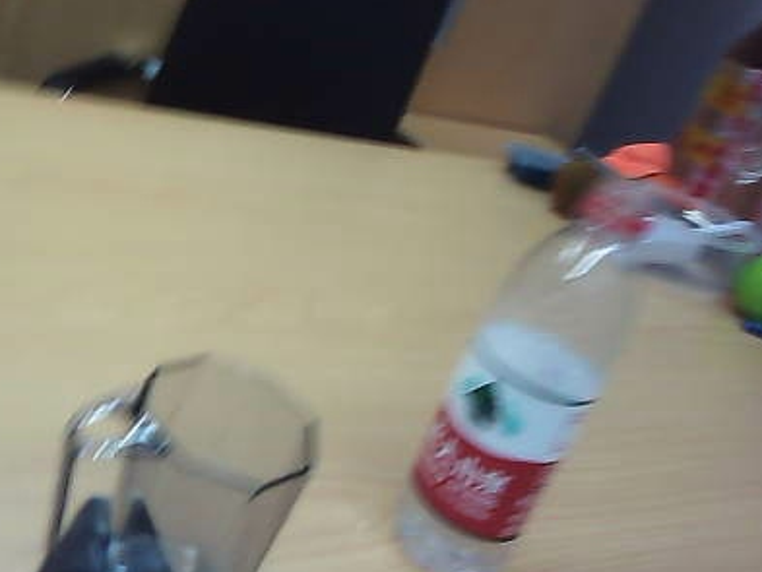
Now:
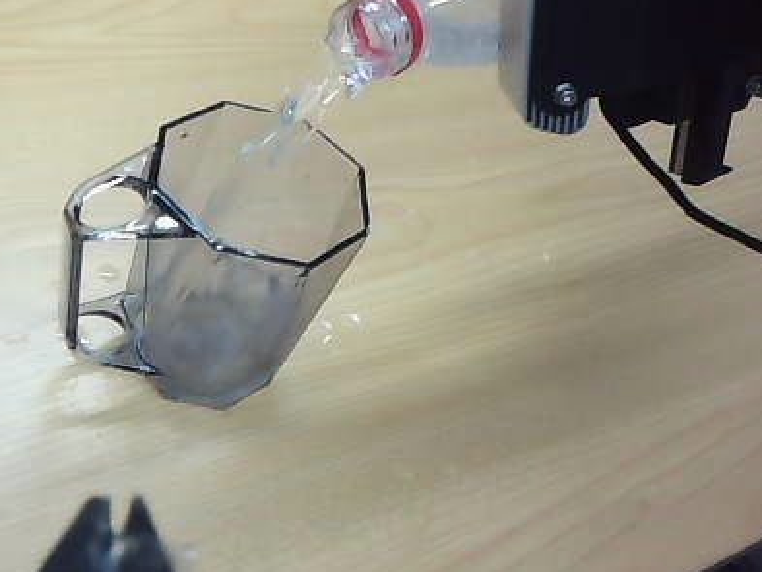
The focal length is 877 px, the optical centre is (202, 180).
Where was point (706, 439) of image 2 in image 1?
out of view
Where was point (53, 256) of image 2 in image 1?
[46, 497]
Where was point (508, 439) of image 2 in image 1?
out of view
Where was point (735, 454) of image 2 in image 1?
out of view
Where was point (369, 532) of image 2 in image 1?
out of view
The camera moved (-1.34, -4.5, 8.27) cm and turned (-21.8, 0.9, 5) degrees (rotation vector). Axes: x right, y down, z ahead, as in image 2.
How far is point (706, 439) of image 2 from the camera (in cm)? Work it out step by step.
In image 1: out of view, so can't triangulate
Estimated depth ≈ 40.7 cm
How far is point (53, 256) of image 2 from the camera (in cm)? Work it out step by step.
In image 1: (46, 497)
Lens distortion: small
Without the rotation = (46, 497) rotated by (21.8, -0.9, -5) degrees = (54, 163)
Shift in y = 163 − 256 = -93 px
Pixels from centre = 163 − 180 = -17 px
Depth = (focal length × move down − pixels from centre × move ahead) ÷ shift = (877 × (-4.5) − (-17) × 8.27) ÷ (-93) = (-3946.5 − (-140.59)) ÷ (-93) = -3805.91 ÷ (-93) = 40.9 cm
